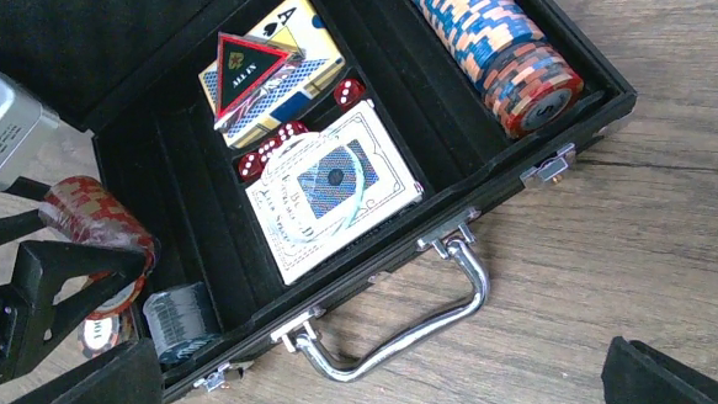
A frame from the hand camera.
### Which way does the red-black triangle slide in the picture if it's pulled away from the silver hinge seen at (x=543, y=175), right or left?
left

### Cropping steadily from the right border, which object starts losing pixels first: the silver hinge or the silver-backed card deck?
the silver hinge

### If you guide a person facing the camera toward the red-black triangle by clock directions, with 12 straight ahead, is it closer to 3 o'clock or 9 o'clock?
3 o'clock

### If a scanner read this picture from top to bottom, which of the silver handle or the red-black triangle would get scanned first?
the red-black triangle

